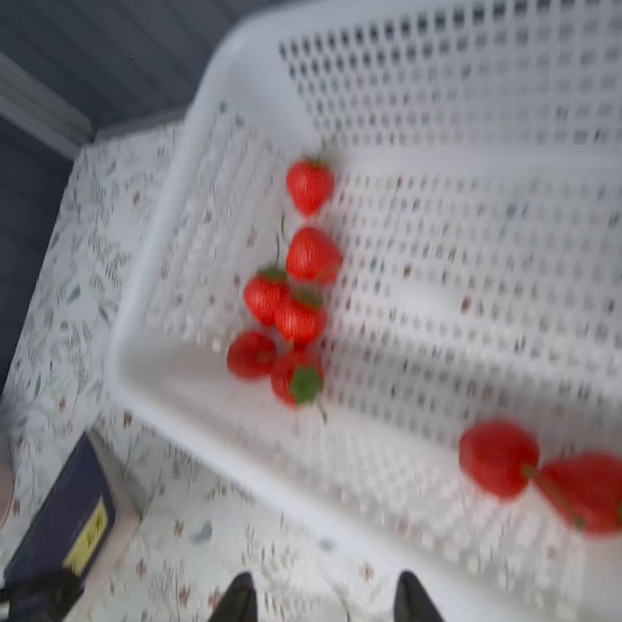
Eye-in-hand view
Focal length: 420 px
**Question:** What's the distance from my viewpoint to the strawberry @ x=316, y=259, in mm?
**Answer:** 313 millimetres

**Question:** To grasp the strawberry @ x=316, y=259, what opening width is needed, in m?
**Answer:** 0.041 metres

